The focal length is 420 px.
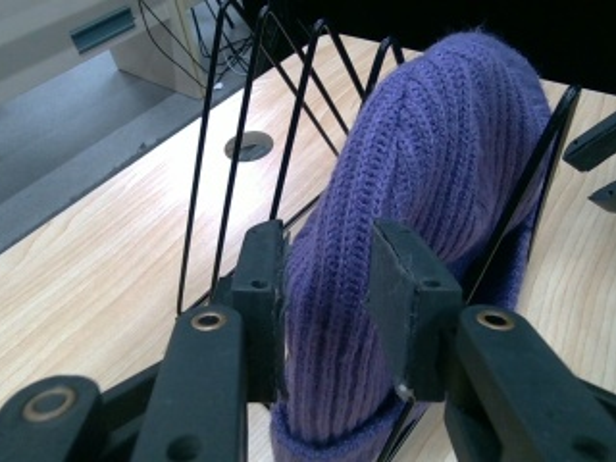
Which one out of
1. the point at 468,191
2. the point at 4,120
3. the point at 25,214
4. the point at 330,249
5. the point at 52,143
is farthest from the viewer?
the point at 4,120

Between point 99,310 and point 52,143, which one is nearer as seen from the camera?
point 99,310

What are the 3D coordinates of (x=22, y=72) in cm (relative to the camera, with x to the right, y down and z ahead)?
(-77.6, -43.1, 108.4)

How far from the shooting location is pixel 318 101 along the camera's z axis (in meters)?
0.459

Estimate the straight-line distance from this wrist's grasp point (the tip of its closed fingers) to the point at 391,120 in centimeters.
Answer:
5.7

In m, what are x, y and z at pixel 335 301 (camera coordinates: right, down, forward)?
(0.008, 0.021, 0.128)

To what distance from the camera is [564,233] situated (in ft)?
1.025

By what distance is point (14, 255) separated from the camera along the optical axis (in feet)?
1.111

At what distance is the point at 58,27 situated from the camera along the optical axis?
1110 millimetres

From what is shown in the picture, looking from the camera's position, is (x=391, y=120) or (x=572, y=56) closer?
(x=391, y=120)

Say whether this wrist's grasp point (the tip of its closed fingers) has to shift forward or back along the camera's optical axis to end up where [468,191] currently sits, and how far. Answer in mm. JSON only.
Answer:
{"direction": "forward", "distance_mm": 43}

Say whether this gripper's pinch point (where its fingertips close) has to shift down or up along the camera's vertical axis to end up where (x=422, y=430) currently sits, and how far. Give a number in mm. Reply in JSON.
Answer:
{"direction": "down", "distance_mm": 101}

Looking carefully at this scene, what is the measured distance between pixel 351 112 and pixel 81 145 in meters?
1.338

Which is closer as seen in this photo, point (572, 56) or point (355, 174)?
point (355, 174)

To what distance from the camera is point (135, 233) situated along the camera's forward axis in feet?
1.132

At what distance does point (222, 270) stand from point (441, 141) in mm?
207

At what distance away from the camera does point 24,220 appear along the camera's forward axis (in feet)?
3.985

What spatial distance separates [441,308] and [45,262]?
0.350m

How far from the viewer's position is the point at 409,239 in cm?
9.6

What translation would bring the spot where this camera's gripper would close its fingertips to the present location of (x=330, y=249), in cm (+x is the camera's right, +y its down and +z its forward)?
(0.3, -0.2, 1.1)

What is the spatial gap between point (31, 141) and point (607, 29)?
1816 millimetres

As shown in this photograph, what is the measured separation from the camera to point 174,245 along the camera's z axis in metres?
0.333

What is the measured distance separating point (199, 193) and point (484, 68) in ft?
0.891

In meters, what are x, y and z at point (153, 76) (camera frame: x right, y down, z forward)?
(-0.633, -0.632, 1.666)

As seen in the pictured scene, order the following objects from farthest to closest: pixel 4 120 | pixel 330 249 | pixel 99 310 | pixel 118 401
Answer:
pixel 4 120
pixel 99 310
pixel 330 249
pixel 118 401

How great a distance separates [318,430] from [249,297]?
0.381 feet

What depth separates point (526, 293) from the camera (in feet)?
0.925
